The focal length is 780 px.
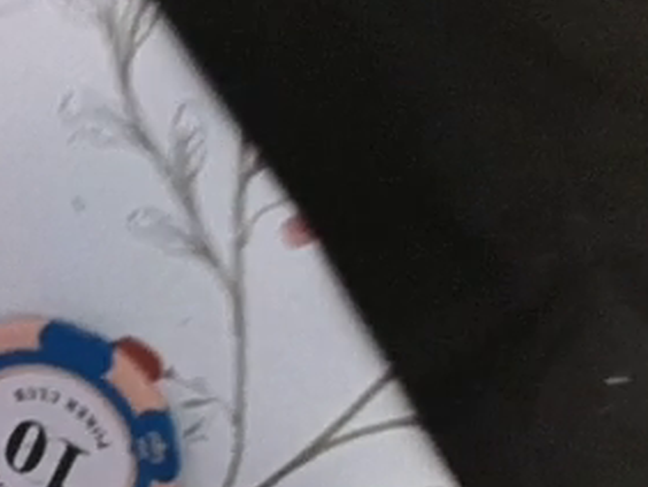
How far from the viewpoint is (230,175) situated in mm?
100

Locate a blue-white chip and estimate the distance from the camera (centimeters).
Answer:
(54, 442), 10.6 centimeters

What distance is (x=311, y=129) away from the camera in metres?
0.097

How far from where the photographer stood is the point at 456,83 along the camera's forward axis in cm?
9.6

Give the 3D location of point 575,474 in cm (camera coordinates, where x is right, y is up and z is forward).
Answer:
(3.6, -3.2, 10.4)

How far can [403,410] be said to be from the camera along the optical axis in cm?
10.5

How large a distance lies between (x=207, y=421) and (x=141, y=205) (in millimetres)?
31

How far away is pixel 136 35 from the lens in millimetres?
98

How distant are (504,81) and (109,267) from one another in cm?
5.7

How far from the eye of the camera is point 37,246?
0.102m

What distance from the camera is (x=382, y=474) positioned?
0.350 feet

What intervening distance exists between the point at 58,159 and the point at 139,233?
0.015 m

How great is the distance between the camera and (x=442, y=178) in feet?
0.322

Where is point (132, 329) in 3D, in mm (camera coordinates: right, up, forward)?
(-26, -11, 104)

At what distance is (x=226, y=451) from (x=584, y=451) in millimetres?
51
